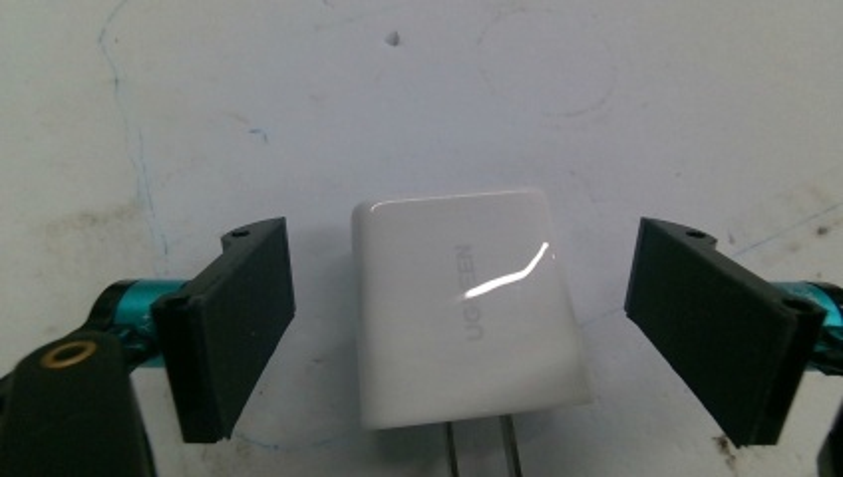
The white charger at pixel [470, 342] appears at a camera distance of 8.4 centimetres.
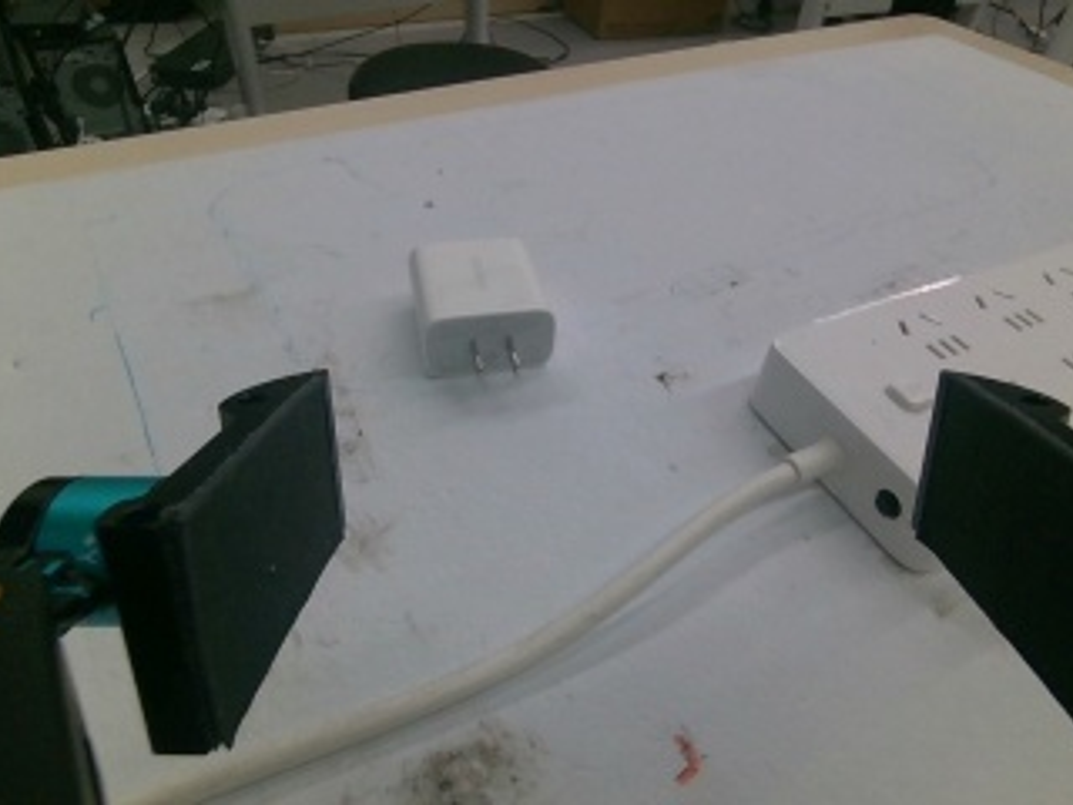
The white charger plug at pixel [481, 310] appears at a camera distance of 25.1 centimetres.
